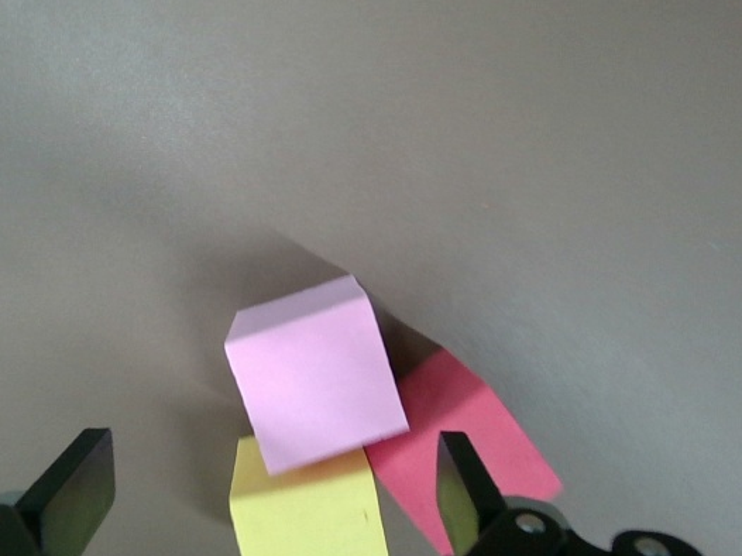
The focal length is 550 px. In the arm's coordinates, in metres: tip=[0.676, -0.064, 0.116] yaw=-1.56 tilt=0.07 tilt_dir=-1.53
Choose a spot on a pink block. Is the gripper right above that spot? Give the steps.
Pink block: pixel (309, 364)
Where the gripper would land: (274, 393)
Offset right in the picture ≈ 0.015 m
Offset up in the picture ≈ 0.012 m
Picture right, in the arm's axes = (cos(yaw), sin(yaw)) = (cos(-1.56), sin(-1.56)) = (0.011, -1.000)
Picture up, in the arm's axes = (-sin(yaw), cos(yaw)) = (1.000, 0.011)
Move = offset right × picture right + offset up × picture up = 0.015 × (0.011, -1.000) + 0.012 × (1.000, 0.011) = (0.012, -0.015) m
Goal = tip + move = (0.676, -0.064) + (0.012, -0.015) = (0.688, -0.079) m
Distance to move = √(0.012² + (-0.015)²) = 0.019 m
Lined up (within 0.02 m)? 0.019 < 0.02, so yes
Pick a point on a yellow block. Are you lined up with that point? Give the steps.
Yellow block: pixel (309, 527)
Where the gripper would land: (274, 393)
Offset right in the picture ≈ 0.014 m
Offset up in the picture ≈ -0.059 m
Picture right, in the arm's axes = (cos(yaw), sin(yaw)) = (cos(-1.56), sin(-1.56)) = (0.011, -1.000)
Picture up, in the arm's axes = (-sin(yaw), cos(yaw)) = (1.000, 0.011)
Move = offset right × picture right + offset up × picture up = 0.014 × (0.011, -1.000) + (-0.059) × (1.000, 0.011) = (-0.059, -0.015) m
Goal = tip + move = (0.676, -0.064) + (-0.059, -0.015) = (0.617, -0.079) m
Distance to move = √((-0.059)² + (-0.015)²) = 0.061 m
Lined up (within 0.02 m)? 0.061 ≥ 0.02, so no
